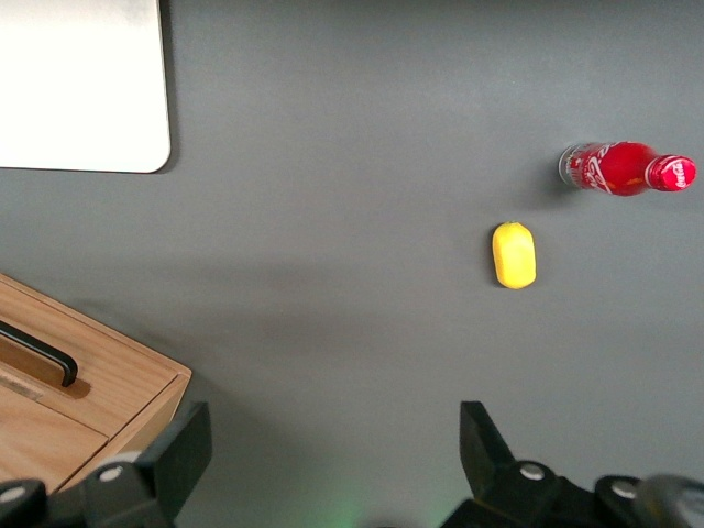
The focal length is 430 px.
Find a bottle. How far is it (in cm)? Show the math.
Location: (627, 167)
Endpoints: (627, 142), (627, 195)
Span in pixels = 195 - 142 = 53 px
Physical span ≈ 4.8 cm
Distance from the camera = focal length × physical span / span in pixels = 430 × 4.8 / 53 = 38.9 cm
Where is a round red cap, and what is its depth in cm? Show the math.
Location: (668, 173)
Endpoints: (671, 155), (671, 190)
Span in pixels = 190 - 155 = 35 px
Physical span ≈ 2.8 cm
Distance from the camera = focal length × physical span / span in pixels = 430 × 2.8 / 35 = 34.4 cm
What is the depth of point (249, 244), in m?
0.555
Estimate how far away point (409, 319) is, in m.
0.565
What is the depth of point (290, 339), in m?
0.587
